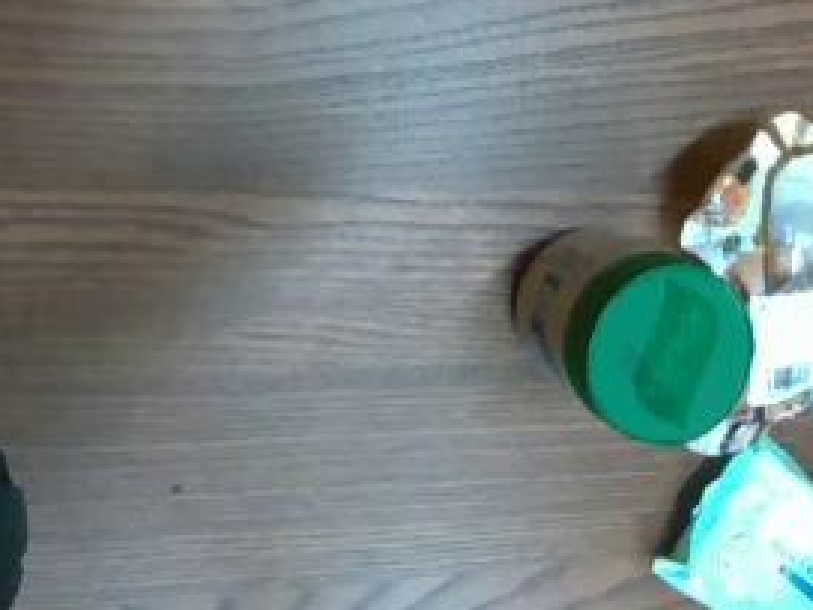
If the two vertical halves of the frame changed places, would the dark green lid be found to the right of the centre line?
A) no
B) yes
A) no
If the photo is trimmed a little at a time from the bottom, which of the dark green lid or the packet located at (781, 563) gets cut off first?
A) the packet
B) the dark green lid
A) the packet
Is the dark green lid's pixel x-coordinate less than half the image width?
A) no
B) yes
A) no
